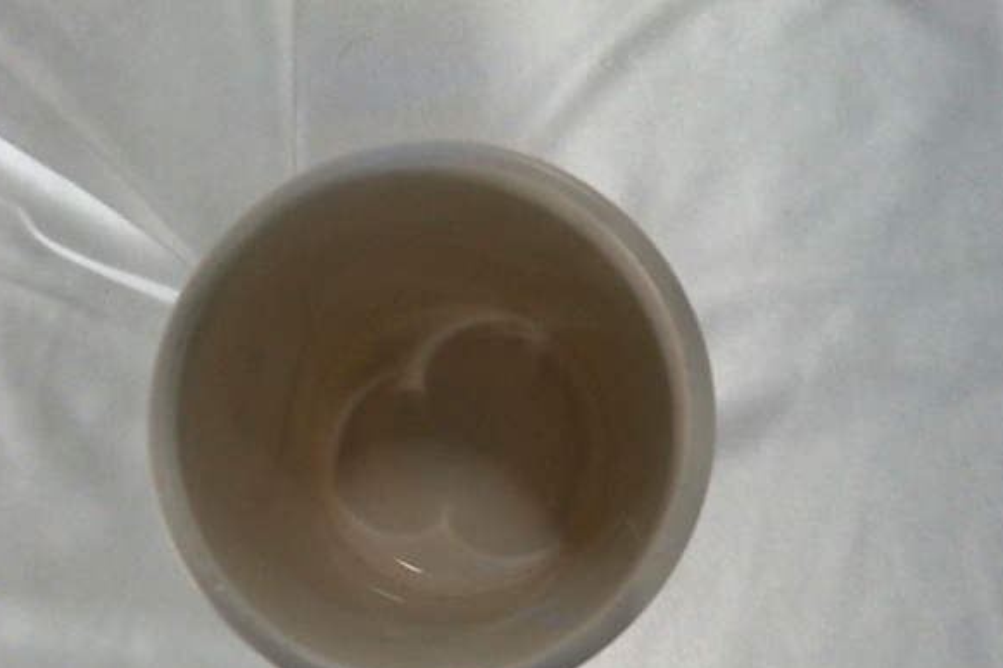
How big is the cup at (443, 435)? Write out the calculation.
Physical size ≈ 10.0 cm
Edge pixels: (235, 227), (629, 621)
Size in the image = √((629 - 235)² + (621 - 227)²) = 557 px
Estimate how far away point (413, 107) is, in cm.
28.3
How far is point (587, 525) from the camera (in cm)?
17.8
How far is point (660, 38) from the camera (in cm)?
28.4
